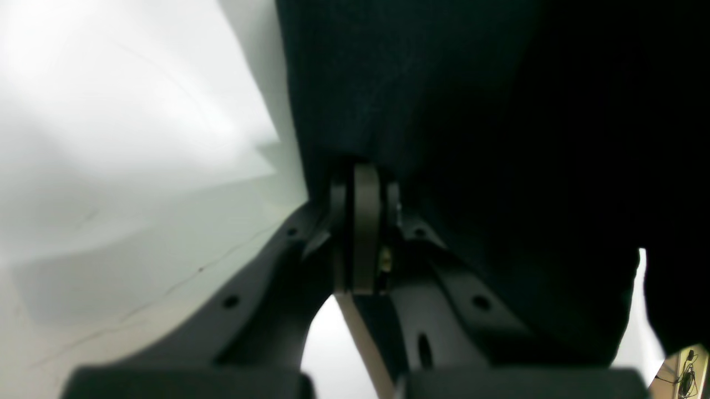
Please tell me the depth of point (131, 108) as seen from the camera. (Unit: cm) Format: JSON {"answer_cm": 8.1}
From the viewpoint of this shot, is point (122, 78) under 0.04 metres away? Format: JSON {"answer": false}
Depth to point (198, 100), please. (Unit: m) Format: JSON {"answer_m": 0.088}
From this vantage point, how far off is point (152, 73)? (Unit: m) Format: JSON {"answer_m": 0.081}
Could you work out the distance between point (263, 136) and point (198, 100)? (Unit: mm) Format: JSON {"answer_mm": 21}
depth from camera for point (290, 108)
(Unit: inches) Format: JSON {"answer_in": 4.0}
